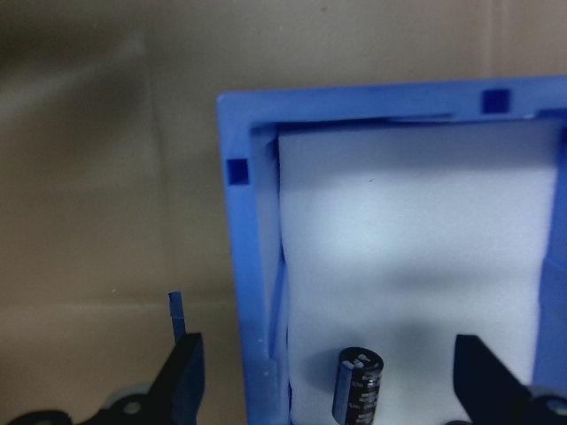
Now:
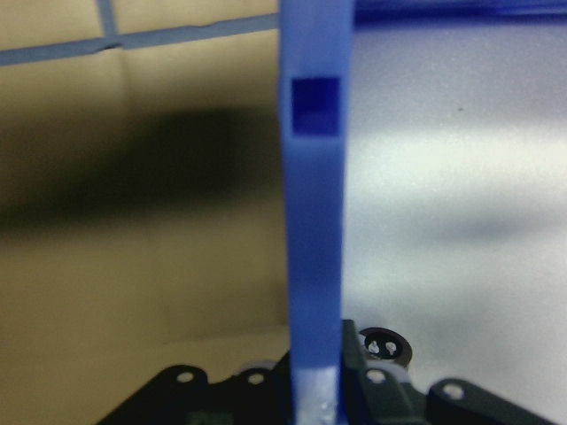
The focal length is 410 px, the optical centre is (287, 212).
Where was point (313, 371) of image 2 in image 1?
moved
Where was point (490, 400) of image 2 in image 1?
on the gripper
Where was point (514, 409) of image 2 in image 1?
on the gripper
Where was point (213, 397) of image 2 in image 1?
on the gripper
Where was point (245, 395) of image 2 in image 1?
on the gripper
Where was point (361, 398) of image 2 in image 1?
on the gripper
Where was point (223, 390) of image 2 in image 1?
on the gripper
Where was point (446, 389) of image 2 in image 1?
on the gripper
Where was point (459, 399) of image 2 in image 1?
on the gripper
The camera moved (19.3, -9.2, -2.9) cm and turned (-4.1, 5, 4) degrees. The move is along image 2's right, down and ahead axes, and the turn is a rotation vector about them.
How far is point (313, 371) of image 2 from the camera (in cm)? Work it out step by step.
Same point in image 1: it moved, so can't triangulate
Depth ≈ 10.9 cm
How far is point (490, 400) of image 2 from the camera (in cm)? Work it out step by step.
Same point in image 1: it moves with the camera, so can't triangulate
Depth ≈ 9.9 cm
